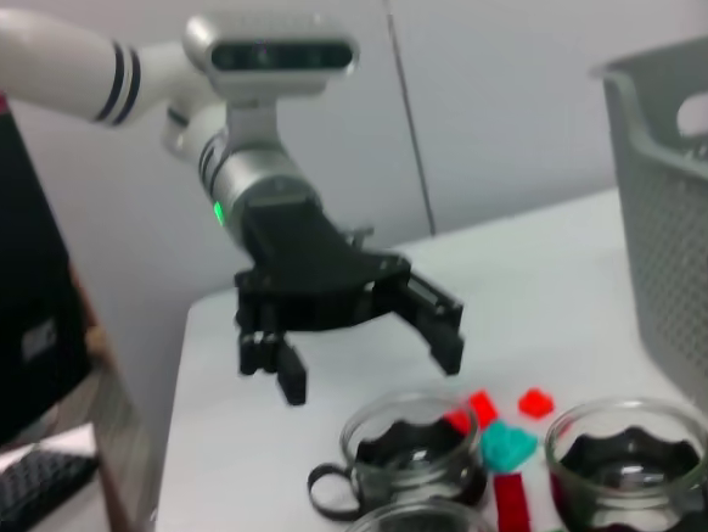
Now determine: the teacup @ (413, 443) or the surface at (672, 26), which is farther from the camera?
Of the teacup @ (413, 443) and the surface at (672, 26), the one farther from the camera is the surface at (672, 26).
Now determine: the surface at (641, 38) or the surface at (321, 241), which is farther from the camera?
Of the surface at (641, 38) and the surface at (321, 241), the one farther from the camera is the surface at (641, 38).
Now determine: the surface at (438, 157) or the surface at (484, 429), which is farther from the camera?
Of the surface at (438, 157) and the surface at (484, 429), the one farther from the camera is the surface at (438, 157).
Now determine: the surface at (399, 167) or the surface at (247, 130), which is farther from the camera?
Of the surface at (399, 167) and the surface at (247, 130), the one farther from the camera is the surface at (399, 167).
What is the Euclidean distance between the surface at (641, 38) and the teacup @ (413, 443)?
From the surface at (641, 38) to the teacup @ (413, 443) it is 24.0 in.
